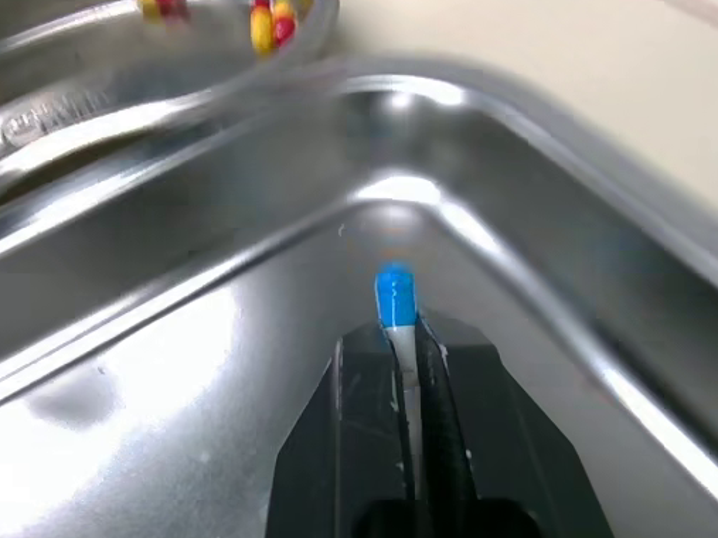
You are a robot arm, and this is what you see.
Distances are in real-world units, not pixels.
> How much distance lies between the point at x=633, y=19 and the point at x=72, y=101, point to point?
Roughly 19.7 cm.
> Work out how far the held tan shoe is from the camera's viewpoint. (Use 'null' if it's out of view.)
null
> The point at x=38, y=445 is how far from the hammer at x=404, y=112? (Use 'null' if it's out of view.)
null
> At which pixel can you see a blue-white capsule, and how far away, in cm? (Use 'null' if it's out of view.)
x=394, y=296, 10.7 cm
